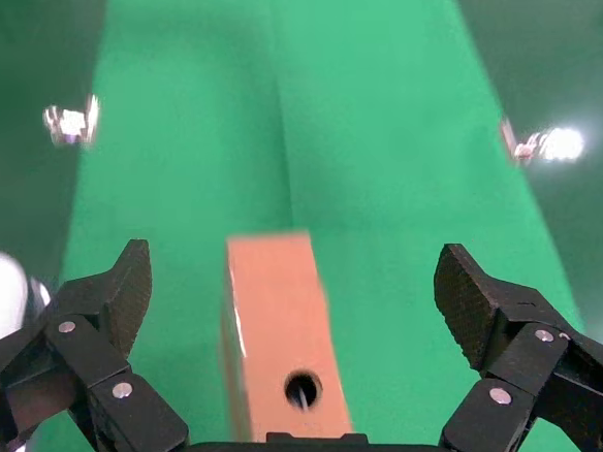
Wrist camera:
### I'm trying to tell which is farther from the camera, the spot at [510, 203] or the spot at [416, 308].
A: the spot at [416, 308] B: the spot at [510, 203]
B

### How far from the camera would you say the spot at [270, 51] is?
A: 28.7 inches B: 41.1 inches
A

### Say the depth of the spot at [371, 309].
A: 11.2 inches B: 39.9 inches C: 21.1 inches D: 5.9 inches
C

